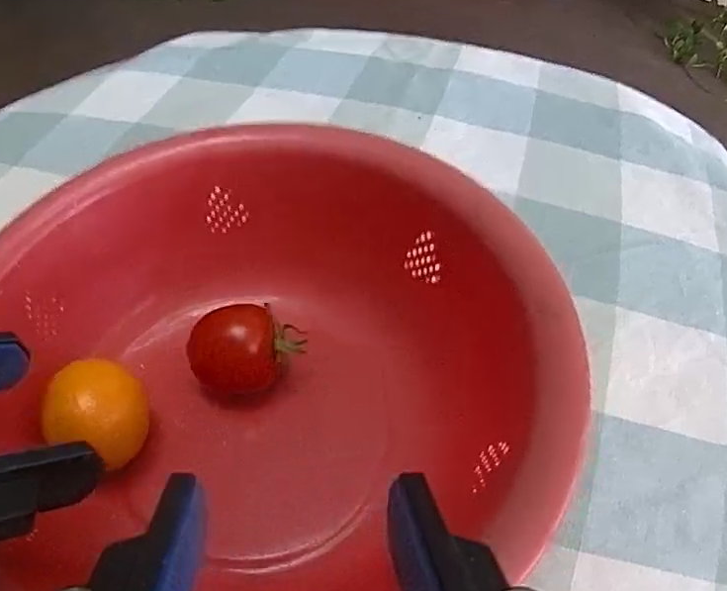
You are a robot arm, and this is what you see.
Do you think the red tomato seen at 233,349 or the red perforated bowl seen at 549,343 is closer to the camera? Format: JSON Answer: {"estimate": "red perforated bowl"}
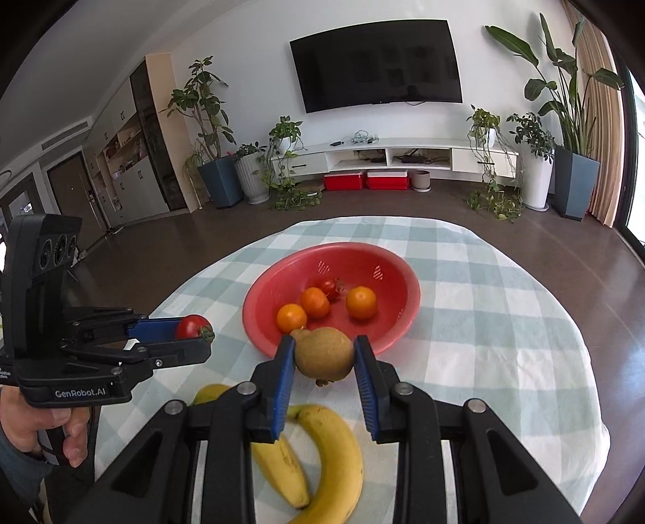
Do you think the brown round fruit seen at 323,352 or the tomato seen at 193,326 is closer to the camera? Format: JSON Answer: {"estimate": "brown round fruit"}
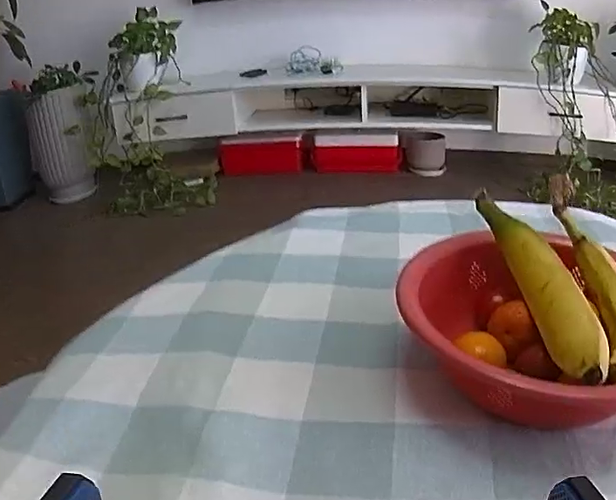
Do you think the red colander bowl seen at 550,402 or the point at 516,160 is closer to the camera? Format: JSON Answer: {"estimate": "red colander bowl seen at 550,402"}
